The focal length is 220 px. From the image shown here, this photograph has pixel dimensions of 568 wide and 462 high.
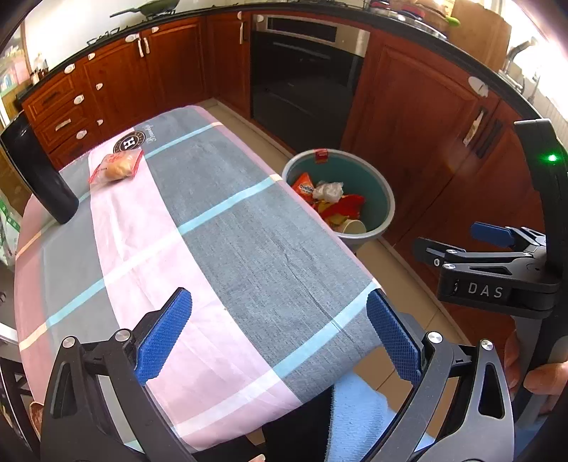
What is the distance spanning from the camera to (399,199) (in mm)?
620

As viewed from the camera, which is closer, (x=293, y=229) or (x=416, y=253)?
(x=416, y=253)

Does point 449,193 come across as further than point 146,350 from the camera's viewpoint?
Yes

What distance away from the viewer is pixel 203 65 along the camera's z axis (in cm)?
107.5

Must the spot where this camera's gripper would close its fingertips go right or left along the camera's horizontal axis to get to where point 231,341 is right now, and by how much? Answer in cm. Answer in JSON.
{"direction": "left", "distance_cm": 4.8}

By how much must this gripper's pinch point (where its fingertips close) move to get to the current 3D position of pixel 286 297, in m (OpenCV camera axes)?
(0.010, 0.040, 0.104)

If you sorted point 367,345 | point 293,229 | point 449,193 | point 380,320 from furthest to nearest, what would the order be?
point 449,193 → point 293,229 → point 367,345 → point 380,320

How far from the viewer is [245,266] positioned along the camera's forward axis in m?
0.250

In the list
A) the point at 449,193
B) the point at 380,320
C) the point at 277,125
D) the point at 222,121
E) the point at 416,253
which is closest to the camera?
the point at 380,320

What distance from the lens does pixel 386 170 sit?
609 mm

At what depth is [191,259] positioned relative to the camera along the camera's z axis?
25.2cm

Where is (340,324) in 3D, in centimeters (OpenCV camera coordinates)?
(7.0, 10.3, 21.8)

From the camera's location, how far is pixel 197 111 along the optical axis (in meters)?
0.447

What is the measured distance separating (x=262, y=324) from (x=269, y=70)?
962mm

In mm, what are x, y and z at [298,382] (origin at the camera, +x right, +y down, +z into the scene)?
(21, 154, 183)

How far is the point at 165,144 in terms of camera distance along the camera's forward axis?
14.76 inches

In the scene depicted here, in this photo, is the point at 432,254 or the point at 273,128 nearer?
the point at 432,254

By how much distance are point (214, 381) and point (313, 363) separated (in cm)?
10.5

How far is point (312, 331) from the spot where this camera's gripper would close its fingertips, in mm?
117

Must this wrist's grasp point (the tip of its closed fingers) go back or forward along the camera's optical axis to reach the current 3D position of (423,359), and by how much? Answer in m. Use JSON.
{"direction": "back", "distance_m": 0.074}

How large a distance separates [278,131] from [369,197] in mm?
683

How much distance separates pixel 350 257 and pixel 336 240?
0.030 m

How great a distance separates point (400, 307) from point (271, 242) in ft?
2.317

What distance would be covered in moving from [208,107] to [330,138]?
108.3 cm

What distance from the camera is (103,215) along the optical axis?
0.909ft

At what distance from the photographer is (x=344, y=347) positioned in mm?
204

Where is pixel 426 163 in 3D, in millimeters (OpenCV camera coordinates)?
(406, -184, 472)
